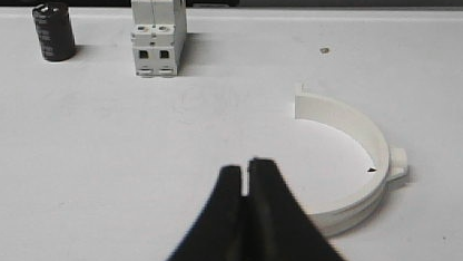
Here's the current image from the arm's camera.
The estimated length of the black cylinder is 52 millimeters.
